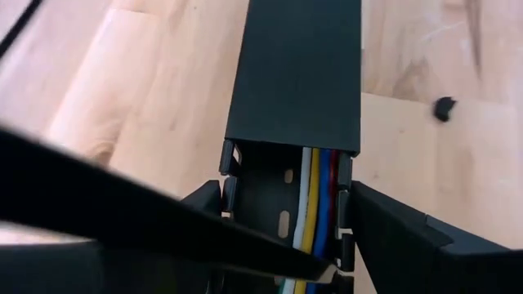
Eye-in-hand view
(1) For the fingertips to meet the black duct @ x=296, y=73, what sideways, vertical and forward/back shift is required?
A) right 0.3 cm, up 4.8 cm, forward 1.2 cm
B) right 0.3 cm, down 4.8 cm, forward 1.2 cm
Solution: A
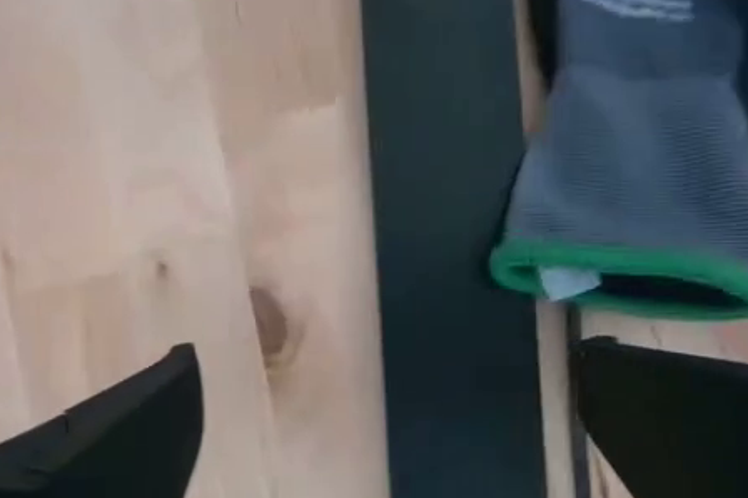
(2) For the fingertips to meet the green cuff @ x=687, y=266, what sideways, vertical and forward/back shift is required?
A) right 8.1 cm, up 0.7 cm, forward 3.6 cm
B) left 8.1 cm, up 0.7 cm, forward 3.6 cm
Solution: A
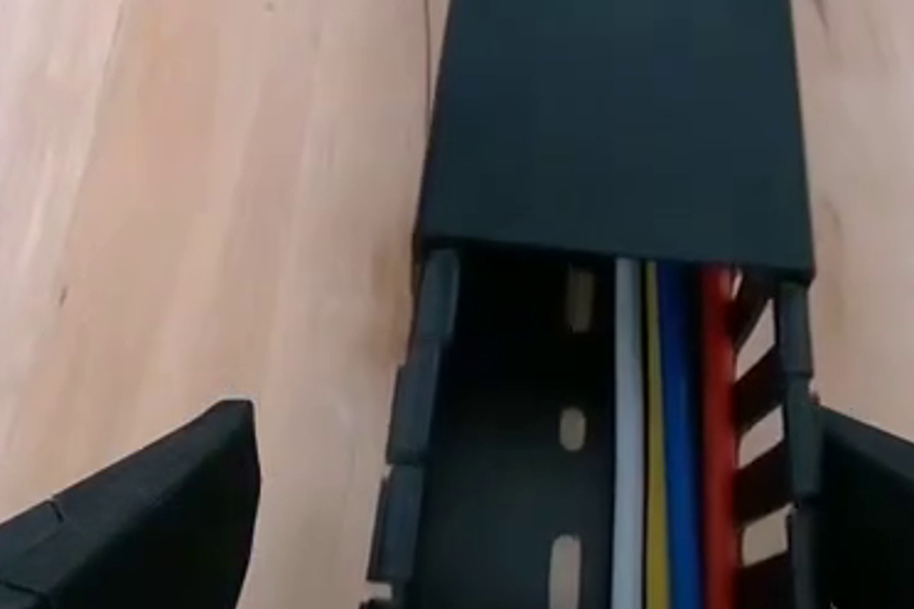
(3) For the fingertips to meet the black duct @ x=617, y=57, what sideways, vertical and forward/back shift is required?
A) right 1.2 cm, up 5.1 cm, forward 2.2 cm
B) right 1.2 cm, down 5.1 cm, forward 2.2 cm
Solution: A
